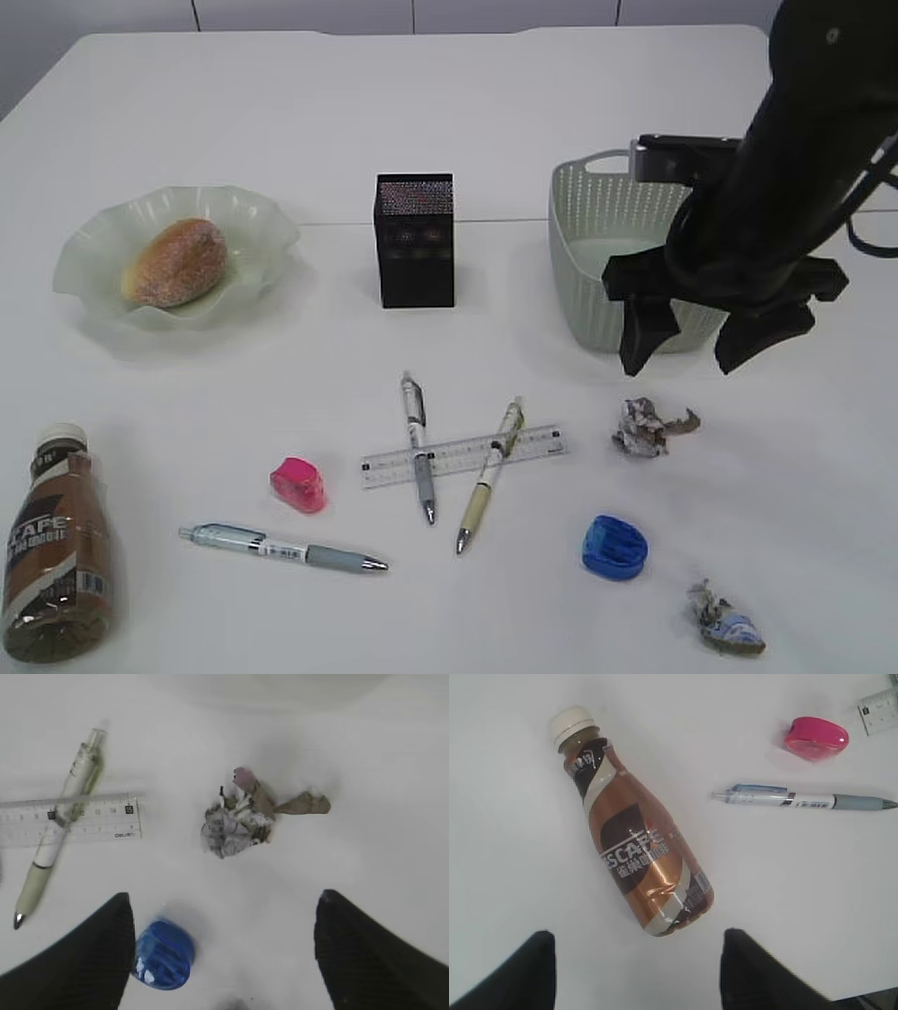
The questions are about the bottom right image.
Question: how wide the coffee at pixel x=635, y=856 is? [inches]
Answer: 2.0 in

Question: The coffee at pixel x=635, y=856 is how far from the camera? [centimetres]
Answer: 26.6 cm

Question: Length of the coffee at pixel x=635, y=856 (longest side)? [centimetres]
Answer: 16.3 cm

